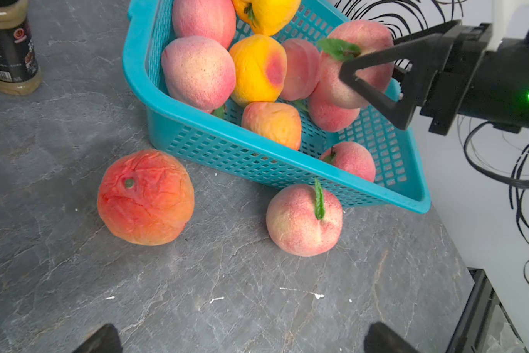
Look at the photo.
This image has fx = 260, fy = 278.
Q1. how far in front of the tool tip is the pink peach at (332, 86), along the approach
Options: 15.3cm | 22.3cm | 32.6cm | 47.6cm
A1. 22.3cm

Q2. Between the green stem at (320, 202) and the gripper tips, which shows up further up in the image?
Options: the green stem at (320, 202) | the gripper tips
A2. the green stem at (320, 202)

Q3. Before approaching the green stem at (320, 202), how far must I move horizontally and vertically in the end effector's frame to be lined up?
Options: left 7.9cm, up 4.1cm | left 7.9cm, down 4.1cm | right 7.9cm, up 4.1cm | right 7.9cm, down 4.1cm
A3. right 7.9cm, down 4.1cm

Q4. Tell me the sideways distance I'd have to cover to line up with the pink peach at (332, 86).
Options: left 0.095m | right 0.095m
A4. right 0.095m

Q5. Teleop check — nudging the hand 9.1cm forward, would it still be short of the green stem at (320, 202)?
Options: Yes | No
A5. Yes

